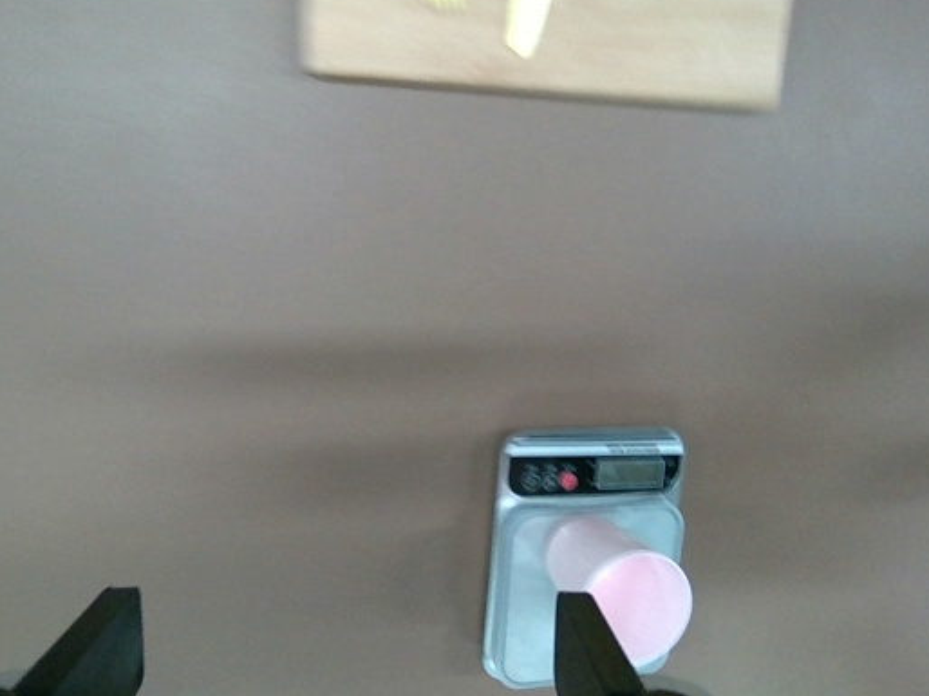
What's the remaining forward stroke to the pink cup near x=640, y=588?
264 mm
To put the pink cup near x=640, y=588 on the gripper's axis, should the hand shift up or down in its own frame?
down
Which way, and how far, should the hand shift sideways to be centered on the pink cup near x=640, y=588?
right 163 mm
